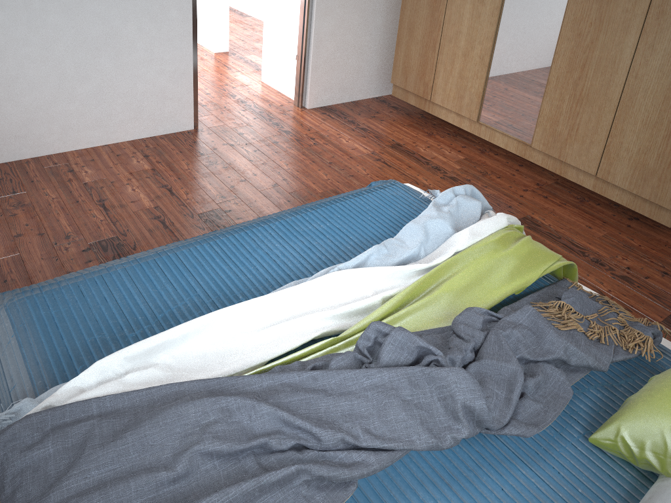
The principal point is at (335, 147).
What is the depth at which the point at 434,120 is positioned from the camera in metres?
4.46

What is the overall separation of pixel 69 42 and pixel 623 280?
3158 millimetres

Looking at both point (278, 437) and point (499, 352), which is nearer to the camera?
point (278, 437)

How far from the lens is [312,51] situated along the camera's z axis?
14.0ft

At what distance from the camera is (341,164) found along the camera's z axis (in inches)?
142

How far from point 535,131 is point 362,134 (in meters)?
1.17

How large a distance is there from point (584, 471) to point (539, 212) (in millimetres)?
1954

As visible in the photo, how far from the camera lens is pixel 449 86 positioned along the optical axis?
158 inches

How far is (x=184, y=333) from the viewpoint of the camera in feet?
5.34

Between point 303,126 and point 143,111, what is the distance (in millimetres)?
1106

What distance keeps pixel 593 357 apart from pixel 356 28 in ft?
10.5

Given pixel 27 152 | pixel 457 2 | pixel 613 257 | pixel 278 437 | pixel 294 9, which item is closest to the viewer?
pixel 278 437

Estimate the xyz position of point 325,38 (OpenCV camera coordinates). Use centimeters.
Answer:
(-7, -82, 429)

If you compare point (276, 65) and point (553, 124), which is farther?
point (276, 65)

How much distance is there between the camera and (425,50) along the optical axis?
4133 mm

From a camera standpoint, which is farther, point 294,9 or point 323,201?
point 294,9

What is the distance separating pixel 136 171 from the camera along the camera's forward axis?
3.29 m

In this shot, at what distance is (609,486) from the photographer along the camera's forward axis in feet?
4.66

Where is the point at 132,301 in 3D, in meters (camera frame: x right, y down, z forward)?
(-0.66, 0.50, 1.87)

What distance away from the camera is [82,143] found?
11.4ft

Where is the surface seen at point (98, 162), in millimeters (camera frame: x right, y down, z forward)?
(-1385, 87, 3342)

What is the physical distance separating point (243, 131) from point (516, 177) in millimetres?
1840

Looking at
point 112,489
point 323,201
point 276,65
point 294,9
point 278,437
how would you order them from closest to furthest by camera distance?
point 112,489 < point 278,437 < point 323,201 < point 294,9 < point 276,65
